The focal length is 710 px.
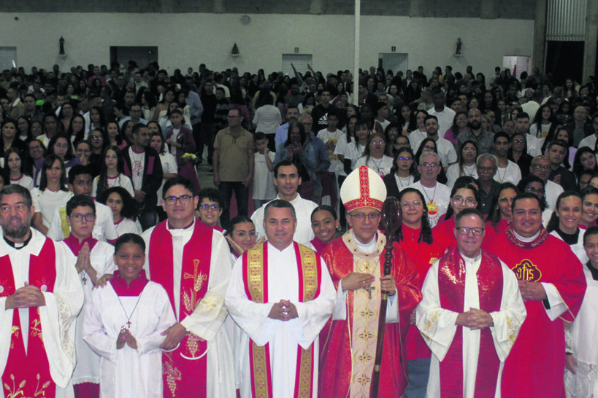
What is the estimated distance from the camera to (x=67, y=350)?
12.1 ft

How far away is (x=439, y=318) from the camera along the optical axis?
3744mm

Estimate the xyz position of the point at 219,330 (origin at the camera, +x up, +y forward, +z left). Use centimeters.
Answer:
(-72, 389, 44)

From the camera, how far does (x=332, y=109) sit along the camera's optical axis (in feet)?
31.0

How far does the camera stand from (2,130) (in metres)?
6.93

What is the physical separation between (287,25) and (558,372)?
21.9 meters

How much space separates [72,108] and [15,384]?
6.26 metres

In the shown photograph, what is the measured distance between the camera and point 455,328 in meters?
3.76

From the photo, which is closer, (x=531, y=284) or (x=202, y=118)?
(x=531, y=284)

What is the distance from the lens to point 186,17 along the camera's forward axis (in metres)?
24.3

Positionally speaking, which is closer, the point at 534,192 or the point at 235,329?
the point at 235,329

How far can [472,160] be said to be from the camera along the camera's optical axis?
6497mm

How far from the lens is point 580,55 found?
73.8 feet

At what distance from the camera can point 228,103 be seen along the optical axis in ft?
40.6

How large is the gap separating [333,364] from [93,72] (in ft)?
50.4

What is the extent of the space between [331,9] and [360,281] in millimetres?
22356

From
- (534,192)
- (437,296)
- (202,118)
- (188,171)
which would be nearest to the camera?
(437,296)

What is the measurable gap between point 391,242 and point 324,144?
4368 millimetres

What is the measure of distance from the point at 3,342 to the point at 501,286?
8.51 feet

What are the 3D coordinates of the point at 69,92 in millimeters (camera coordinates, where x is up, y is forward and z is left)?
(2057, 13369, 4442)

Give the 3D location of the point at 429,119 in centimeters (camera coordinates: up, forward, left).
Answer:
(92, 817, -149)

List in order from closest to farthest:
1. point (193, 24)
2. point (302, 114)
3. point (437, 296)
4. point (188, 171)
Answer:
point (437, 296)
point (188, 171)
point (302, 114)
point (193, 24)

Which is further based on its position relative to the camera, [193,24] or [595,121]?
[193,24]
